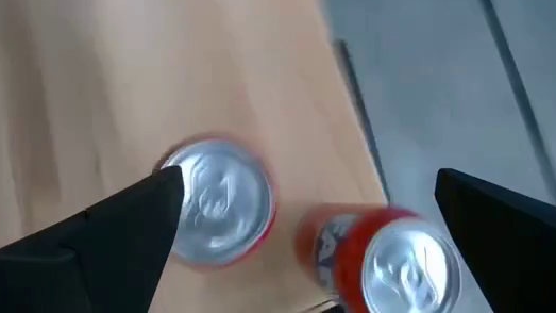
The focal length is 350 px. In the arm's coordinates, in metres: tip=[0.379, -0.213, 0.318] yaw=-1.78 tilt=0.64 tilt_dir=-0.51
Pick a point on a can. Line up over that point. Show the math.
Can: pixel (377, 256)
Where the gripper would land: (252, 196)
Offset right in the picture ≈ 0.046 m
Offset up in the picture ≈ -0.031 m
Picture right, in the arm's axes = (cos(yaw), sin(yaw)) = (cos(-1.78), sin(-1.78)) = (-0.208, -0.978)
Picture up, in the arm's axes = (-sin(yaw), cos(yaw)) = (0.978, -0.208)
Move = offset right * picture right + offset up * picture up = 0.046 * (-0.208, -0.978) + (-0.031) * (0.978, -0.208) = (-0.040, -0.039) m
Target = tip + move = (0.379, -0.213) + (-0.040, -0.039) = (0.339, -0.252) m
Length of the move = sqrt((-0.040)^2 + (-0.039)^2) = 0.056 m
Already lined up (within 0.02 m)? 0.056 >= 0.02, so no
